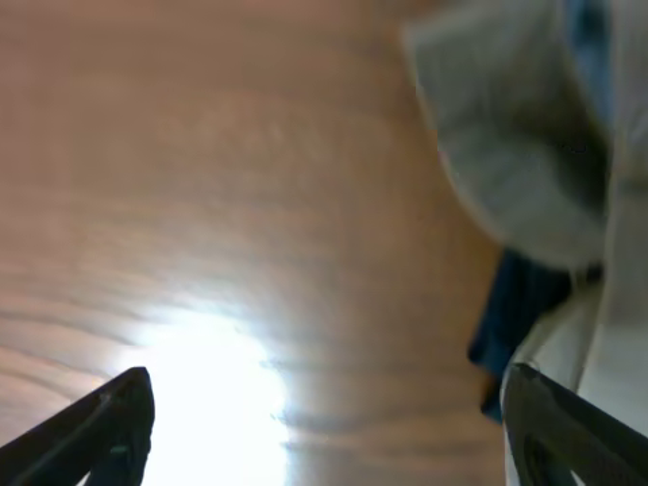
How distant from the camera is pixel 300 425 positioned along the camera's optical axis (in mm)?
248

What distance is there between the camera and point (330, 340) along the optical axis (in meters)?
0.239

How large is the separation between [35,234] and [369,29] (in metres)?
0.207

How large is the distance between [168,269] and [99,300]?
44 mm

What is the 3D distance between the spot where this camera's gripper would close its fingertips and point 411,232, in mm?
145

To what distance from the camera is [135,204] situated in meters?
0.233

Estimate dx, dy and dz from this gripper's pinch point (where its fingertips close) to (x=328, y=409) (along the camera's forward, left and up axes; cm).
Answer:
(15.1, -0.3, -5.9)

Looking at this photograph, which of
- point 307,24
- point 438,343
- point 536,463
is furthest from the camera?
point 438,343

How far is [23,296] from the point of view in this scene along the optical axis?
0.244 m

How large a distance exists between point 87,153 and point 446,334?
0.213 meters

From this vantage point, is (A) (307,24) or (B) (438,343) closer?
(A) (307,24)

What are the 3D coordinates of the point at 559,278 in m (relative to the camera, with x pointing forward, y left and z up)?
(0.210, -0.114, -0.017)

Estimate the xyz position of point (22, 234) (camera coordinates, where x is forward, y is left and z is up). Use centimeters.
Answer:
(23.9, 16.5, 0.5)

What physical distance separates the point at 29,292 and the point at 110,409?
21.0cm

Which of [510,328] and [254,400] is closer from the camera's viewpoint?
[510,328]

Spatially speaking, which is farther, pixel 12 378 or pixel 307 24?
pixel 12 378

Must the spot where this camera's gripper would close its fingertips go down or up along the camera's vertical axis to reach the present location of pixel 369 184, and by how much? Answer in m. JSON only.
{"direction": "up", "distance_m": 0.064}

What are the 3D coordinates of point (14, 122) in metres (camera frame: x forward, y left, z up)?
(0.229, 0.163, 0.064)

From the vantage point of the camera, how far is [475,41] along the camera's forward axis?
198 millimetres

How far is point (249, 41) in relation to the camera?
0.709 feet

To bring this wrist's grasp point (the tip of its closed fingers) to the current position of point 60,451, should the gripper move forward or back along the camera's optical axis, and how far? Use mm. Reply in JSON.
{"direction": "back", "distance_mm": 31}

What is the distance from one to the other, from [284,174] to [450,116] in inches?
3.39

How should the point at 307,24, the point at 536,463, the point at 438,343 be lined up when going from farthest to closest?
the point at 438,343 → the point at 307,24 → the point at 536,463

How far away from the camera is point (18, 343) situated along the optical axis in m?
0.249

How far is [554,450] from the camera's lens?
0.245ft

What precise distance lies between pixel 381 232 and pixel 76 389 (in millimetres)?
196

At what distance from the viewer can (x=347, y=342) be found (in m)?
0.239
